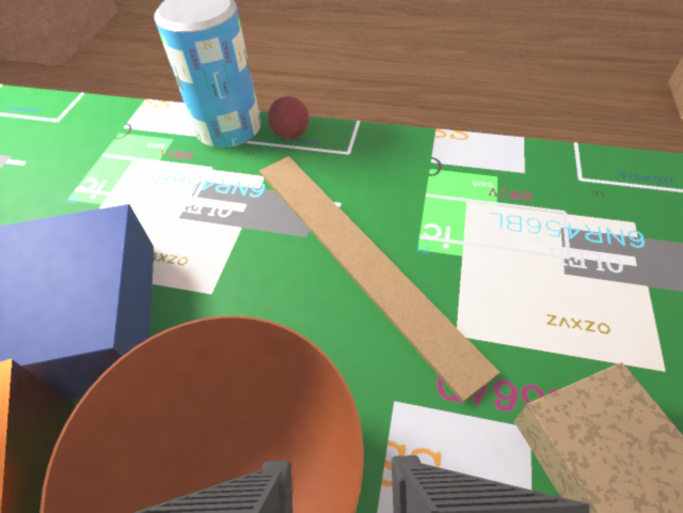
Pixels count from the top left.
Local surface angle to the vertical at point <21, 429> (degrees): 0
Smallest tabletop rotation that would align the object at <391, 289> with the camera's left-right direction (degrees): 55
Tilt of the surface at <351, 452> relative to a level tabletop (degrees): 69
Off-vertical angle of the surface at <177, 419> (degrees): 50
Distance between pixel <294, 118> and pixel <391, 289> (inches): 7.6
